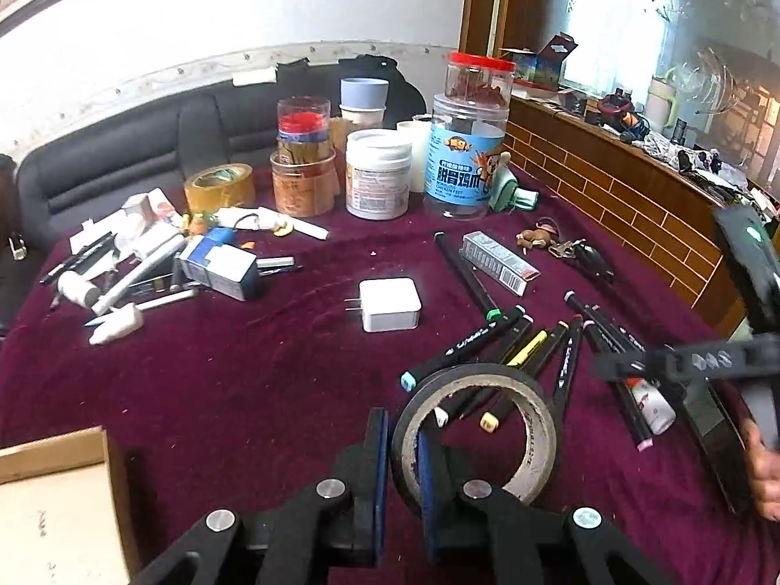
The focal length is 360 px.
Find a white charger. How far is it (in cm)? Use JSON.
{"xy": [390, 304], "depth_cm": 31.3}
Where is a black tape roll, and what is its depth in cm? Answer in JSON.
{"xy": [477, 433], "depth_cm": 25.5}
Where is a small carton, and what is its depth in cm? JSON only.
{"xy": [500, 262], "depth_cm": 36.9}
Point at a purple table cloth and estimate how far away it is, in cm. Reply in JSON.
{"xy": [230, 390], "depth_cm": 26.3}
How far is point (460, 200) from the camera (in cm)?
45.5
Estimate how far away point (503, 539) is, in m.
0.06
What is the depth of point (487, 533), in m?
0.07
